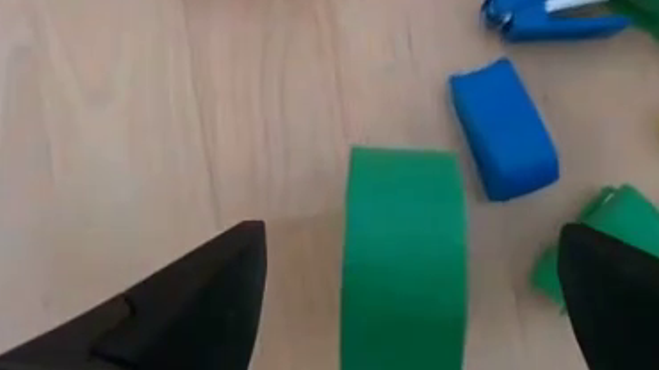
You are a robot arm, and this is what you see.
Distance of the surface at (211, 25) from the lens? 17.5 centimeters.
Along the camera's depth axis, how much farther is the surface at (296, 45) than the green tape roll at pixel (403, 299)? 6.2 centimeters.
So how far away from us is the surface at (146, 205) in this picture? 17.3 centimeters.
